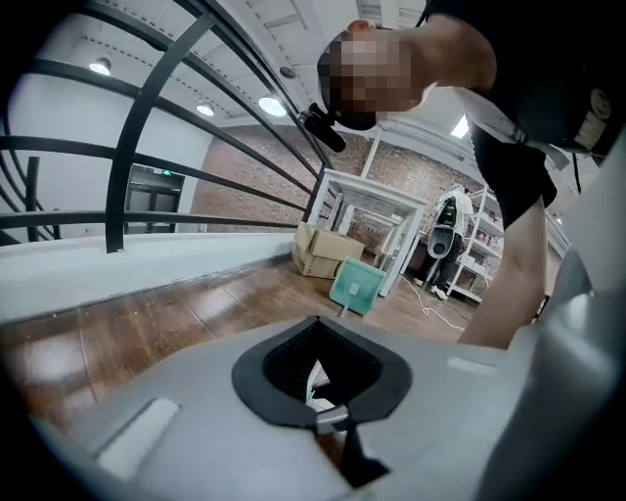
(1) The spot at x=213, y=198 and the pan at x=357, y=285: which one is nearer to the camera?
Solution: That would be the pan at x=357, y=285.
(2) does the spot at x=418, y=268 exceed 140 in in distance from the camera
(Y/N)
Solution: N.
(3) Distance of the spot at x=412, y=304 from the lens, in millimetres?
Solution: The depth is 1073 mm.
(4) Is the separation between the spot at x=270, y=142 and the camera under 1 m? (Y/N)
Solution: N.
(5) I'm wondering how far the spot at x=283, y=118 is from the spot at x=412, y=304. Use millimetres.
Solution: Roughly 4641 mm in a straight line.
